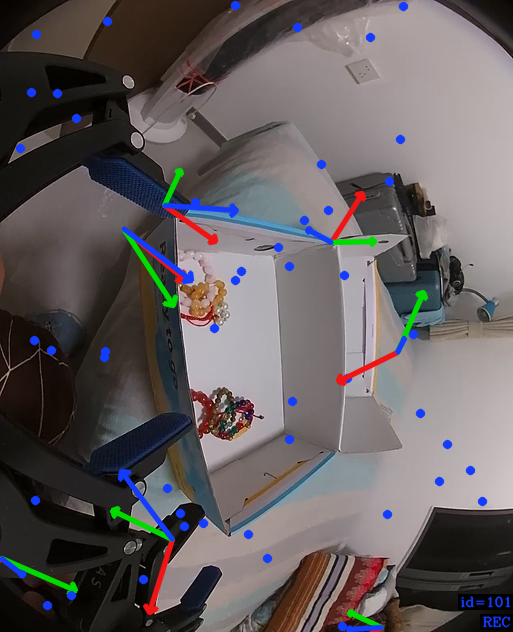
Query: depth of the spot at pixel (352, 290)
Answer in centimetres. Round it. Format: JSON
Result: {"answer_cm": 52}
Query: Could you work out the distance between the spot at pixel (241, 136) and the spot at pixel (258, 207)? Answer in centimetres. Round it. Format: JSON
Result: {"answer_cm": 41}
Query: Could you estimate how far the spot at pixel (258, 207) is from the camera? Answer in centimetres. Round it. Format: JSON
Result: {"answer_cm": 38}
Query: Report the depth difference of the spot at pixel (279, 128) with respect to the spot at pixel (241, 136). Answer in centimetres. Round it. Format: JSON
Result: {"answer_cm": -9}
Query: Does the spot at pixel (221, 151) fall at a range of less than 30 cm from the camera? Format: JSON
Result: {"answer": false}
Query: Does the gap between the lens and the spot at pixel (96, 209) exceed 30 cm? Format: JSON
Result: {"answer": true}
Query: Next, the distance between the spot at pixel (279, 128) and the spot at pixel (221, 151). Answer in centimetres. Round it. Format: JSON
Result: {"answer_cm": 18}
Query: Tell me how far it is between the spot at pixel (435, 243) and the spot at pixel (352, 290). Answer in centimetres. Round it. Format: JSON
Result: {"answer_cm": 62}
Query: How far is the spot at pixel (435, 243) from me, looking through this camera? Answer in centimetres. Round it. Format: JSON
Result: {"answer_cm": 76}
